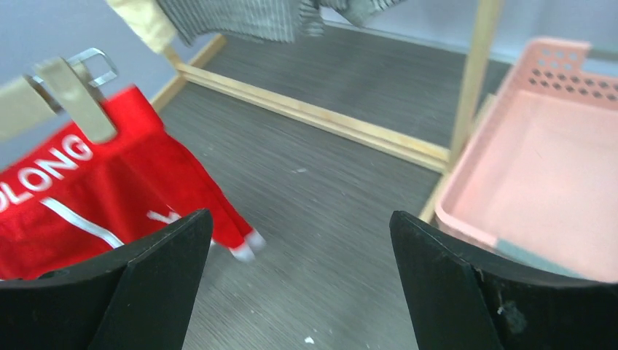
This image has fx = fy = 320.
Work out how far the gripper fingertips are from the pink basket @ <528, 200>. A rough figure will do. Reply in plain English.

The straight-line distance between the gripper tips and the pink basket is 361 millimetres.

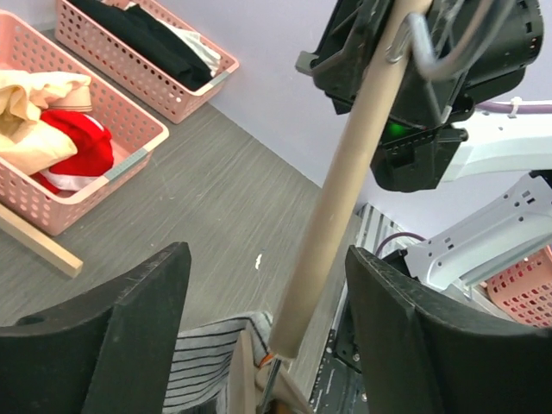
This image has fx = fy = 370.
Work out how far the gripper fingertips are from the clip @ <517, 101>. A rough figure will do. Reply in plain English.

The straight-line distance between the gripper tips and the clip @ <517, 101> is 311 millimetres.

